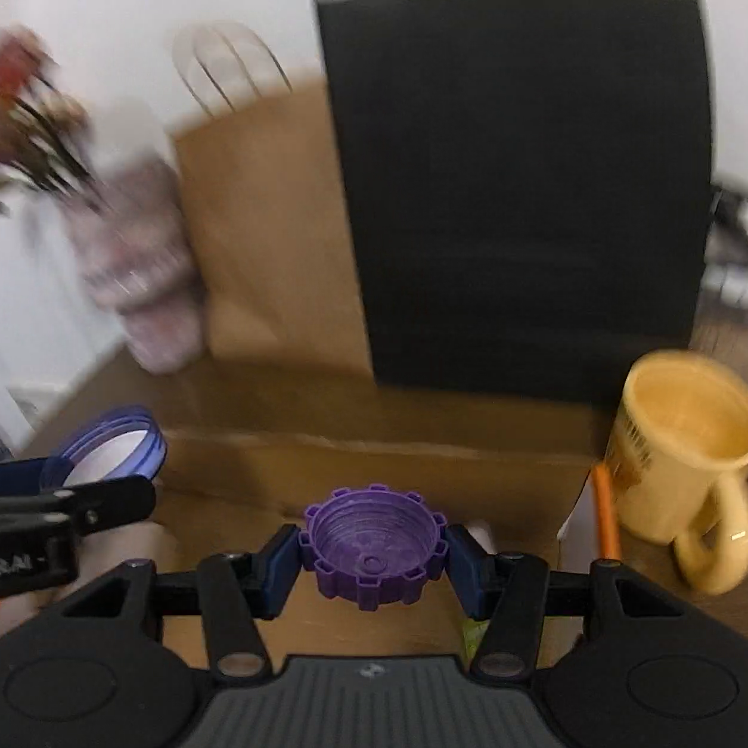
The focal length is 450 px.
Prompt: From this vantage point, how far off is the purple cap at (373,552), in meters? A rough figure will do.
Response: roughly 0.14 m

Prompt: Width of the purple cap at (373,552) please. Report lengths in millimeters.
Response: roughly 43 mm

